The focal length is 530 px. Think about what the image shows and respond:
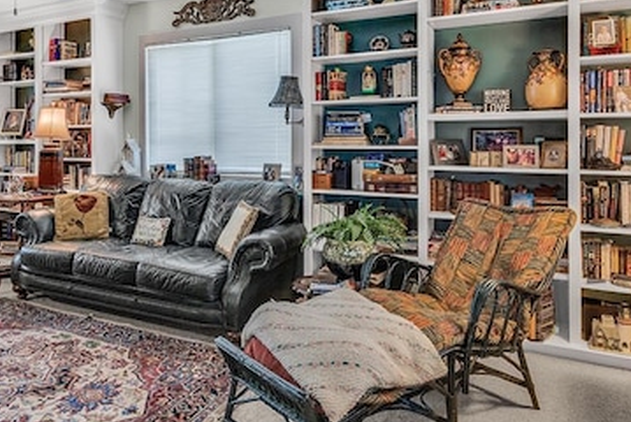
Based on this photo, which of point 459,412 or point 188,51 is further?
point 188,51

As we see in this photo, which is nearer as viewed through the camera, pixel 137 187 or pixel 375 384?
pixel 375 384

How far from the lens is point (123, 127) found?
16.3 ft

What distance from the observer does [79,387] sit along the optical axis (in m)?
2.56

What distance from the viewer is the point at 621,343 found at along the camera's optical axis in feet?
10.7

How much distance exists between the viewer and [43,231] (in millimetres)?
3881

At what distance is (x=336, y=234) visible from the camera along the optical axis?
3.14 m

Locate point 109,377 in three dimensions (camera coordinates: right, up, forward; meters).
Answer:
(-1.06, -0.85, 2.70)

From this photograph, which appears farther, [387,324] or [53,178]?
[53,178]

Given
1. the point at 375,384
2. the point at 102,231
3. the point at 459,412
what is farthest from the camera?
the point at 102,231

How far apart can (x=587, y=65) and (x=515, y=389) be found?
1.92 metres

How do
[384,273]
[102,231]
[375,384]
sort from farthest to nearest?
[102,231] > [384,273] > [375,384]

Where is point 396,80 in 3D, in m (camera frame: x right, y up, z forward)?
(0.54, 0.91, 3.70)

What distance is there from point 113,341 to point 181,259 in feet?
2.17

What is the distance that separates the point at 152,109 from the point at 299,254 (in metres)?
2.13

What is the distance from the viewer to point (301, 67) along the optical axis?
13.8 ft

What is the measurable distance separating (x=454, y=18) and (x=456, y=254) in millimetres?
1507

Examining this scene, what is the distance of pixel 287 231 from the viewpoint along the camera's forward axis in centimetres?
363

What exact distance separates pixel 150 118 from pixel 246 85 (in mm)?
1108

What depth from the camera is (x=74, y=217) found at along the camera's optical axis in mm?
3979

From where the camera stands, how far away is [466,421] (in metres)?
2.51

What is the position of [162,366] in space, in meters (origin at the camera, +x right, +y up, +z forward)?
(-0.83, -0.83, 2.87)

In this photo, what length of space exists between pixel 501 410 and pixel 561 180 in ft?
5.32
